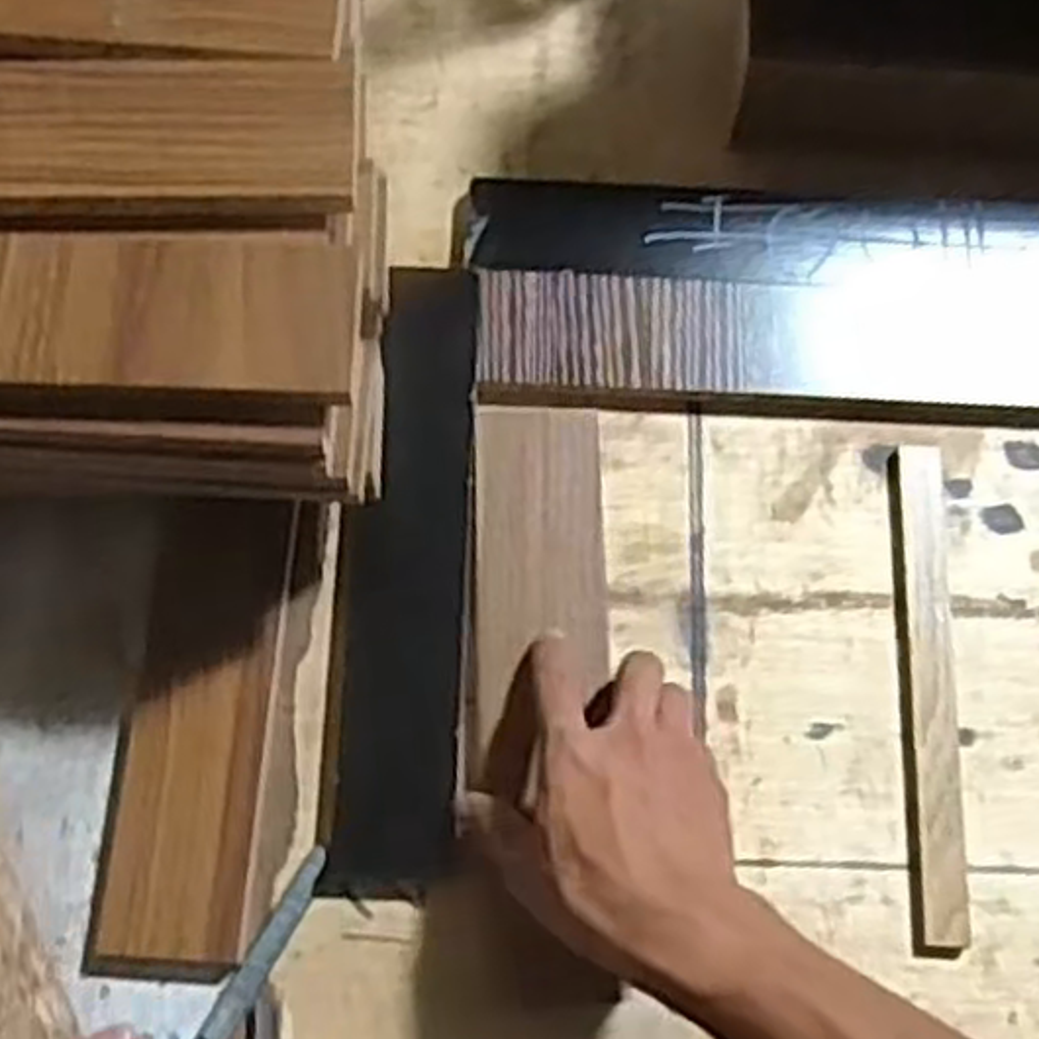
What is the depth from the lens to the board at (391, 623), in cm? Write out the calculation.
Opposite edges: (418, 269), (387, 898)
True span across the view ~ 29.7 cm
Span in pixels = sqrt((418 - 387)**2 + (898 - 269)**2) = 630 px
Focal length ~ 1350 px
Distance = focal length * true span / span in pixels = 1350 * 29.7 / 630 = 63.6 cm
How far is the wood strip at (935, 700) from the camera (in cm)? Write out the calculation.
Opposite edges: (919, 443), (945, 958)
True span across the view ~ 24.1 cm
Span in pixels = sqrt((945 - 919)**2 + (958 - 443)**2) = 516 px
Distance = focal length * true span / span in pixels = 1350 * 24.1 / 516 = 63.1 cm
